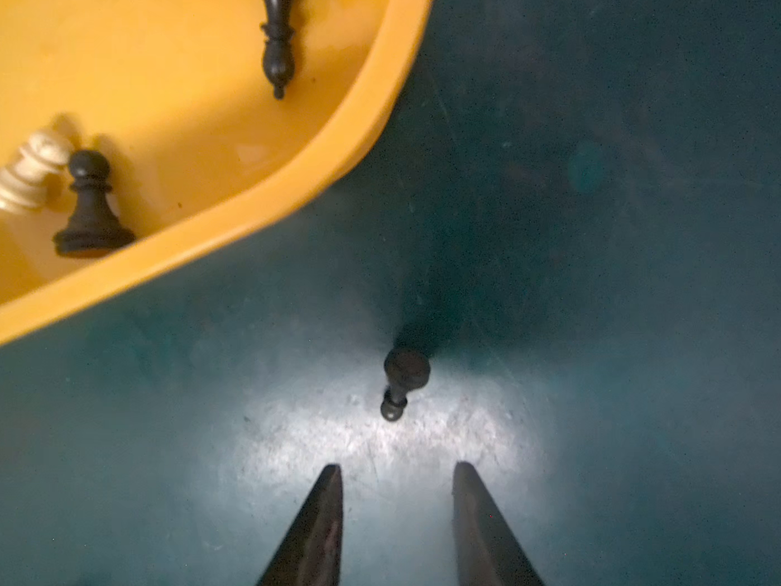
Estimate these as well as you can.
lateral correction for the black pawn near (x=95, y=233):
Left
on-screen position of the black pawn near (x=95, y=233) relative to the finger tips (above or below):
Above
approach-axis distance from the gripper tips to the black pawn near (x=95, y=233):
0.048 meters
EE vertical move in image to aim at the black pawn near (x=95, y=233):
Up
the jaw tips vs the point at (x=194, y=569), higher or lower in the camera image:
Higher
